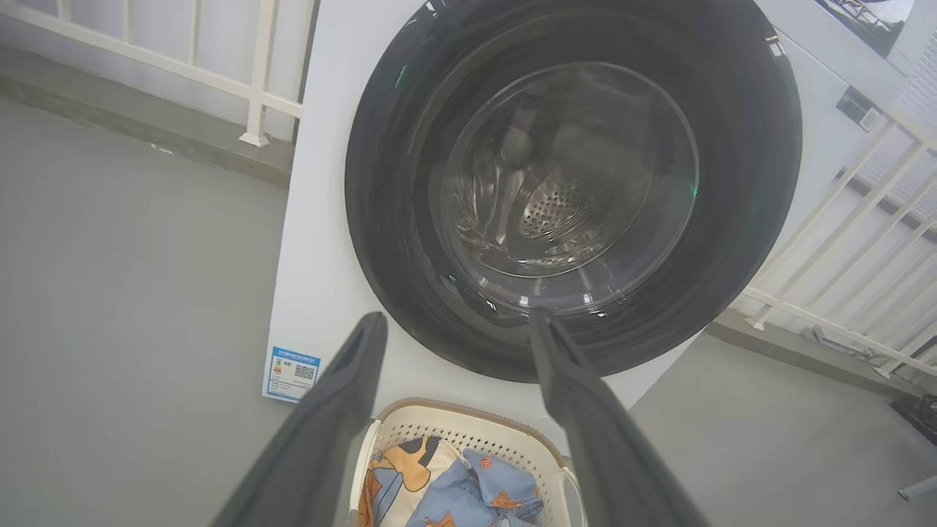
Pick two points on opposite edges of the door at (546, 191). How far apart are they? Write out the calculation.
True span ≈ 45.0 cm
Opposite edges: (344, 191), (793, 191)
Apparent span = 793 - 344 = 449 px
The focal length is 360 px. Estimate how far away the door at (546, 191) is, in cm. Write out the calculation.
Distance from the camera = focal length * true span / apparent span = 360 * 45.0 / 449 = 36.1 cm
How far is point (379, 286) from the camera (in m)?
0.41
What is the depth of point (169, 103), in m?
1.05
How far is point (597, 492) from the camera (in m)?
0.06
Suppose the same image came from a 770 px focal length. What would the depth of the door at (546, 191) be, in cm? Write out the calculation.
Distance from the camera = focal length * true span / apparent span = 770 * 45.0 / 449 = 77.2 cm
